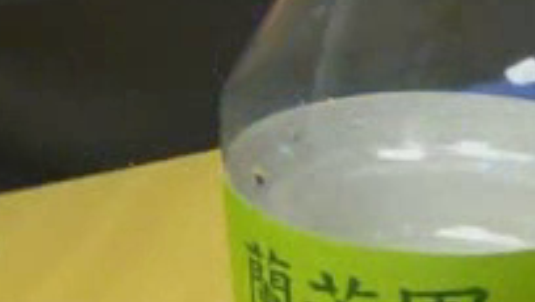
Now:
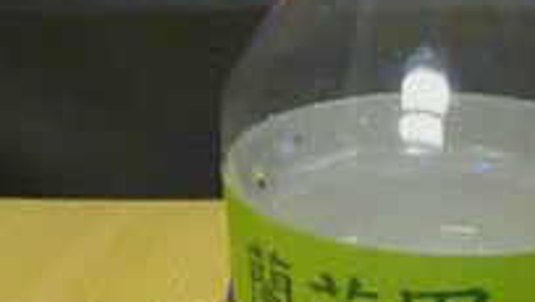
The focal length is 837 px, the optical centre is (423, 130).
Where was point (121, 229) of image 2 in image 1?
[139, 193]
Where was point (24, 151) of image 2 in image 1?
[46, 134]
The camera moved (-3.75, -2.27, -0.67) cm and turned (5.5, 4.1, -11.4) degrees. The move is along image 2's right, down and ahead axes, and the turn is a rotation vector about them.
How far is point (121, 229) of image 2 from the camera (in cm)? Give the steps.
Same point in image 1: (139, 193)
Lens distortion: too large to triangulate
Depth ≈ 61.5 cm
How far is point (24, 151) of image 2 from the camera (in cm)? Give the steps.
Same point in image 1: (46, 134)
Lens distortion: too large to triangulate
Depth ≈ 68.4 cm
